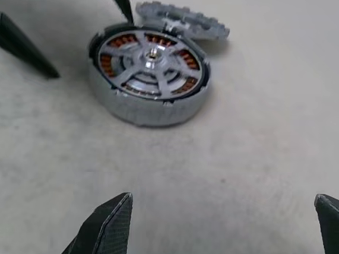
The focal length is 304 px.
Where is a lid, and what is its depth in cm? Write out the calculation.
Pixel: (182, 14)
Edge pixels: (136, 6), (228, 36)
Span in pixels = √((228 - 136)² + (36 - 6)²) = 97 px
Physical span ≈ 8.8 cm
Depth = focal length × physical span / span in pixels = 304 × 8.8 / 97 = 27.6 cm
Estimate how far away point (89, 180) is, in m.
0.175
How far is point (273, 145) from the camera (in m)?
0.232
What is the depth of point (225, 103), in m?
0.248
